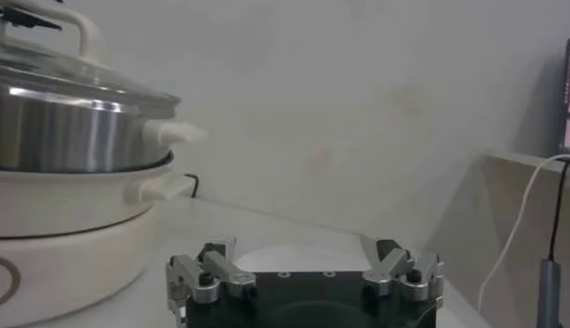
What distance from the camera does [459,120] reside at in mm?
733

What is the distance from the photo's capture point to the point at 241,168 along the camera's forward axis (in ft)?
2.339

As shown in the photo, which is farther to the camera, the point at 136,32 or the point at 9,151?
the point at 136,32

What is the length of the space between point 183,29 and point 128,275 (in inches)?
20.92

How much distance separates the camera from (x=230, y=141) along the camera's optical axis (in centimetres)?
70.4

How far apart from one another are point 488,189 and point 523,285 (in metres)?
0.279

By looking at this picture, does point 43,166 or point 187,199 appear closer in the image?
point 43,166

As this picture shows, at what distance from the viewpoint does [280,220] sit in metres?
0.693

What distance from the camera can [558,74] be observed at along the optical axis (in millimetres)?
736

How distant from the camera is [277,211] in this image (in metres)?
0.728

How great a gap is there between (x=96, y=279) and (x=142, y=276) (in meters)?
0.098

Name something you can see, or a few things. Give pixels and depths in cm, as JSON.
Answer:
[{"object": "steamer", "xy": [63, 113], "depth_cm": 24.3}]

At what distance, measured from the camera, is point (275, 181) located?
72.2 centimetres

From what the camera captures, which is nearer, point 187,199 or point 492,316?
point 187,199

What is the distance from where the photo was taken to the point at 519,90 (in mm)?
735

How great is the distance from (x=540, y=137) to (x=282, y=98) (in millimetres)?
630

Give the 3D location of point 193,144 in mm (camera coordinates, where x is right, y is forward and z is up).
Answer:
(-203, 700, 42)

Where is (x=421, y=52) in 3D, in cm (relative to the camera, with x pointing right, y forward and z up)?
(30.5, 70.6, 25.0)
